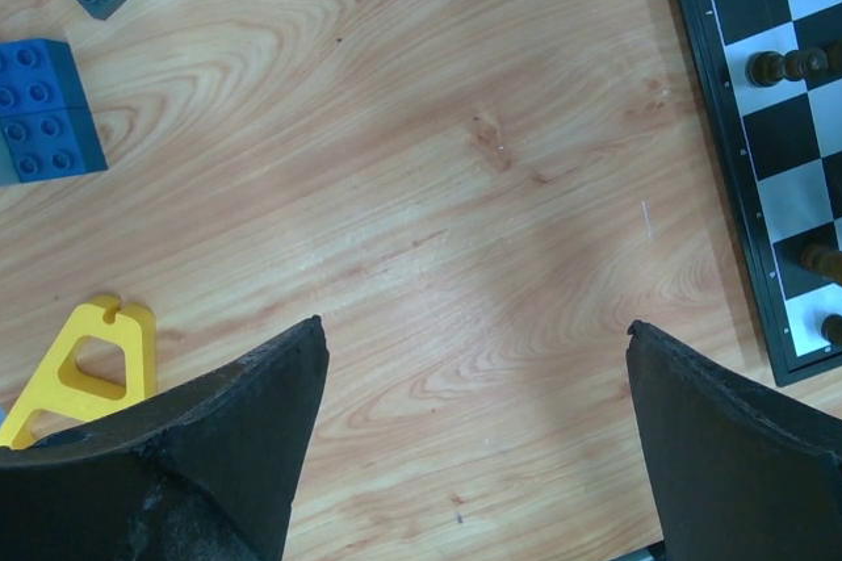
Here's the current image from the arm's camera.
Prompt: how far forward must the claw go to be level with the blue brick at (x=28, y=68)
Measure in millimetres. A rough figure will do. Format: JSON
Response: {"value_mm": 156}

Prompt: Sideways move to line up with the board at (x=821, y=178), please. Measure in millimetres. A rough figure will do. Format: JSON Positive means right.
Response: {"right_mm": 181}

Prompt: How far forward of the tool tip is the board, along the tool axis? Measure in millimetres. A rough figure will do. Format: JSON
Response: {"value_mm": 144}

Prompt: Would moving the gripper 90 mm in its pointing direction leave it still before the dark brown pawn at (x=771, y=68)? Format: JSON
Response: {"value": true}

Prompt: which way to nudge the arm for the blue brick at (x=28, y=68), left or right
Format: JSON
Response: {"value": "left"}

